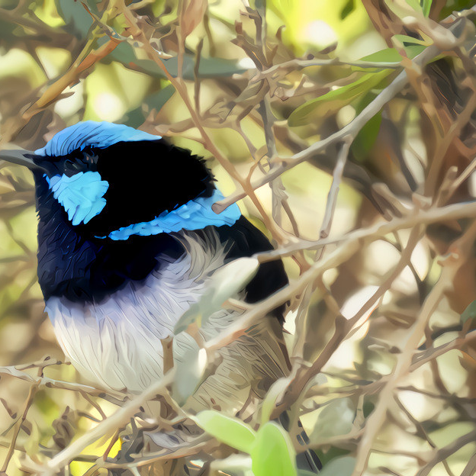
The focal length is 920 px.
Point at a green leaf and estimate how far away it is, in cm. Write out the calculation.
Pixel: (336, 98)
Opposite edges: (289, 123), (391, 70)
Span in pixels = sqrt((391 - 289)**2 + (123 - 70)**2) = 115 px
Actual span ~ 2.4 cm
Depth = focal length * actual span / span in pixels = 920 * 2.4 / 115 = 19.2 cm
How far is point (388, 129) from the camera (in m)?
0.23
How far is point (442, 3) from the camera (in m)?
0.19
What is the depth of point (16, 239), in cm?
26.9
